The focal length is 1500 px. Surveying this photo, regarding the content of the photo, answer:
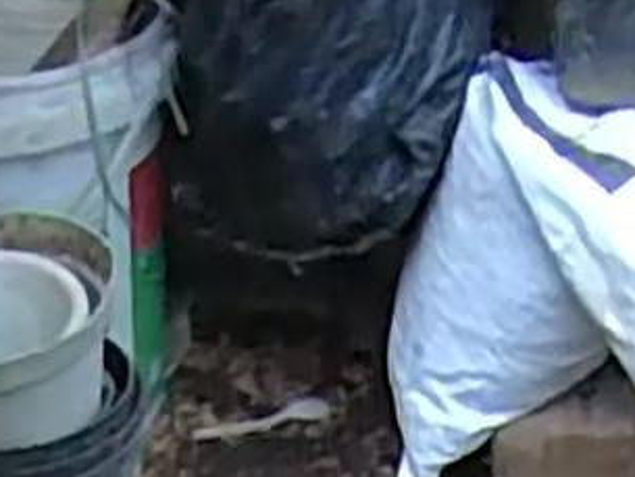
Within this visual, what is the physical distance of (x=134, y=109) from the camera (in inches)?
42.27

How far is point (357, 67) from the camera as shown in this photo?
1079mm

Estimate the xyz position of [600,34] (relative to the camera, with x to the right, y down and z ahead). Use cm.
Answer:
(20.7, -14.9, 109.2)

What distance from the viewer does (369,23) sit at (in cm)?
107.4

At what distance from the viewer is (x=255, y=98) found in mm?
1067

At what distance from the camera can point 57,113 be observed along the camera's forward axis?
1032 millimetres

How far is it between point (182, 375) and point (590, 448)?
397 millimetres

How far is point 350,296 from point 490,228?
315 mm

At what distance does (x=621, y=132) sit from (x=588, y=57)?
0.211 ft

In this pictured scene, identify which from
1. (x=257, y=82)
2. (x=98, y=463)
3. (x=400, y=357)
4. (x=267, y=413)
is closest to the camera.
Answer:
(x=98, y=463)

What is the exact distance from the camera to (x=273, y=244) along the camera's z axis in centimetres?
112.3

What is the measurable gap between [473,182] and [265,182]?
160 mm

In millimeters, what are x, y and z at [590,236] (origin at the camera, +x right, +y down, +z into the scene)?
(184, -2, 1010)

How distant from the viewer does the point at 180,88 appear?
42.21 inches

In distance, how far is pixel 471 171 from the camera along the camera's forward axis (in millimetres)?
1131

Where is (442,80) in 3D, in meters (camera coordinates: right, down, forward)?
(0.093, -0.118, 1.112)

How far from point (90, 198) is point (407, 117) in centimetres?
23.9

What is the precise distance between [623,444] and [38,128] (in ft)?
1.587

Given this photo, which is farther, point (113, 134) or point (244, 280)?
point (244, 280)

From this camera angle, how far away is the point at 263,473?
123.7 cm

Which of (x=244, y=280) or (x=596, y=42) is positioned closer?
(x=596, y=42)

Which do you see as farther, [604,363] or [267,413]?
[267,413]

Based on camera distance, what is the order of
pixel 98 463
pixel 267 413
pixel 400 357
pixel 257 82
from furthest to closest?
pixel 267 413
pixel 400 357
pixel 257 82
pixel 98 463
